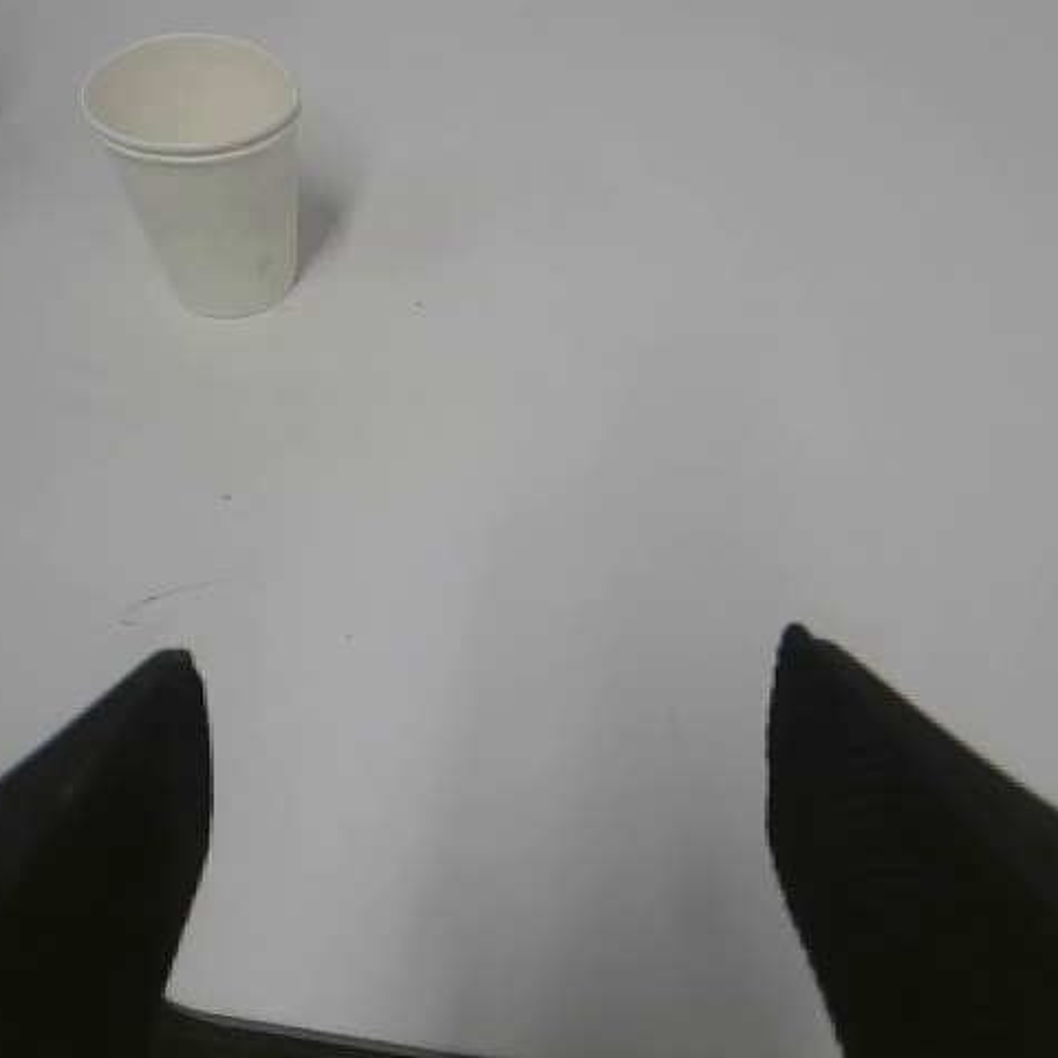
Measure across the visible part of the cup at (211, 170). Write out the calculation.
Real span ≈ 6.7 cm
Edge pixels: (135, 209), (298, 127)
Span in the image = √((298 - 135)² + (209 - 127)²) = 182 px
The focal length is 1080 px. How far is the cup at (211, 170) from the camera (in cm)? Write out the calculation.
Distance from the camera = focal length · real span / span in the image = 1080 · 6.7 / 182 = 39.8 cm
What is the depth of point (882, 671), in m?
0.37
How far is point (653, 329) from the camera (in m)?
0.46
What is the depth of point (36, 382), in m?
0.43
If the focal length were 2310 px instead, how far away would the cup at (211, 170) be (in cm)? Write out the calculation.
Distance from the camera = focal length · real span / span in the image = 2310 · 6.7 / 182 = 85.0 cm
